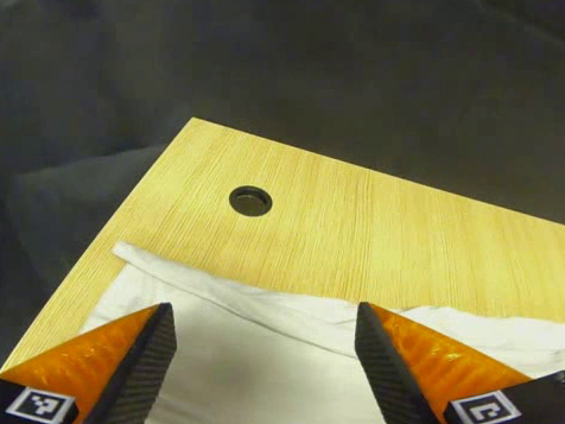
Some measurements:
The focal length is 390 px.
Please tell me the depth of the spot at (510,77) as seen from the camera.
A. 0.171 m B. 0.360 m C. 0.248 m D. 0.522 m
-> B.
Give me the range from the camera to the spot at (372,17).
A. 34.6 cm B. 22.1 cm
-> A.
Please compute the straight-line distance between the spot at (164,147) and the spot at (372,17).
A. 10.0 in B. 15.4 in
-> B.
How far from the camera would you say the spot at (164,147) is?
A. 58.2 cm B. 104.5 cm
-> A.
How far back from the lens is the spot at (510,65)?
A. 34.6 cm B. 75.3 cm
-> A.
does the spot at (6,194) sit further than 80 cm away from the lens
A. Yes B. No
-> B.
